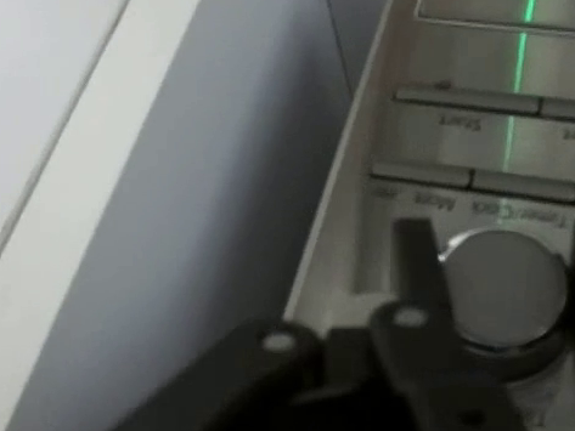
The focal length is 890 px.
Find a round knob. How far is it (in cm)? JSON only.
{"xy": [507, 284], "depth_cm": 16.5}
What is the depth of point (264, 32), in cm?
26.5
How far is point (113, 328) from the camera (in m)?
0.20
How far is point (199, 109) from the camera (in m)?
0.23
